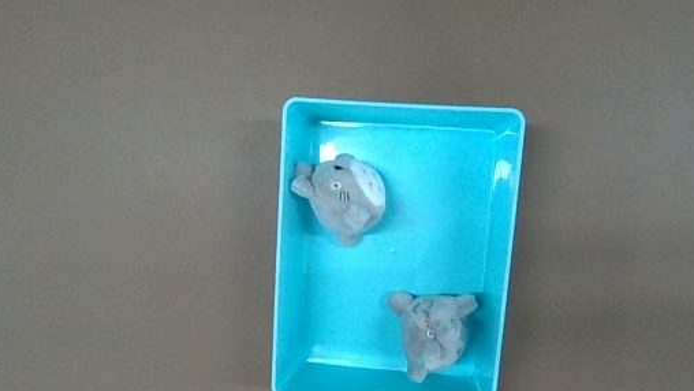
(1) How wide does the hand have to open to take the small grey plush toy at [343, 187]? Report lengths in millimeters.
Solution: 87 millimeters
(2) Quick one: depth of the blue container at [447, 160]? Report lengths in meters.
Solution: 0.630 meters
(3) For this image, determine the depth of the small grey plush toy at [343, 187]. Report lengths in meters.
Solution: 0.563 meters
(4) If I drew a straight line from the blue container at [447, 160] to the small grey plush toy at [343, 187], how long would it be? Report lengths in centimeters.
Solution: 14.4 centimeters
